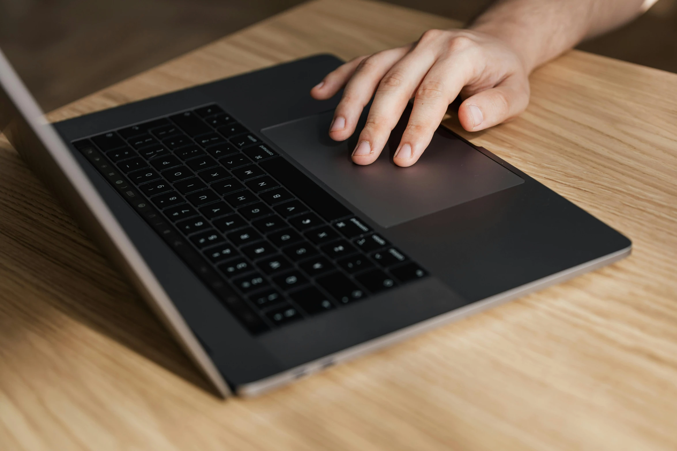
- Tell me how far it is between the black key at <305, 188> and the laptop keyboard at <246, 218>. Measure in millimeters. Number only.
= 50
- The black key at <305, 188> — depth? Measure in millimeters. Number only.
= 630
- please estimate depth for the laptop keyboard
Measure in millimeters. Number only.
= 600
